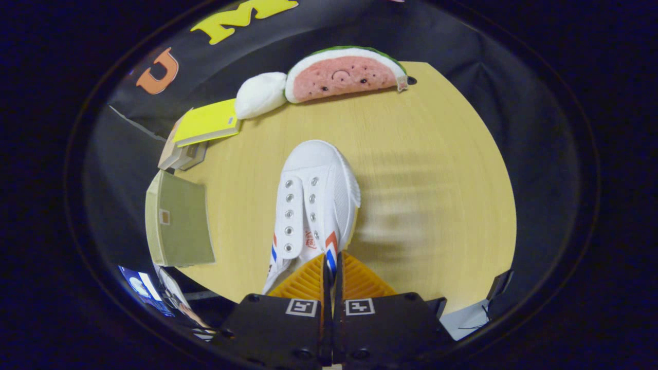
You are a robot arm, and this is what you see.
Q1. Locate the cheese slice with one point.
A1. I don't see the cheese slice anywhere in the frame.

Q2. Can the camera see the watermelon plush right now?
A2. Yes.

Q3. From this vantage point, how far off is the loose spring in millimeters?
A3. I can't tell, because I don't see any loose spring.

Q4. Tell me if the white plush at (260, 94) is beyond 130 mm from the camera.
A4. Yes.

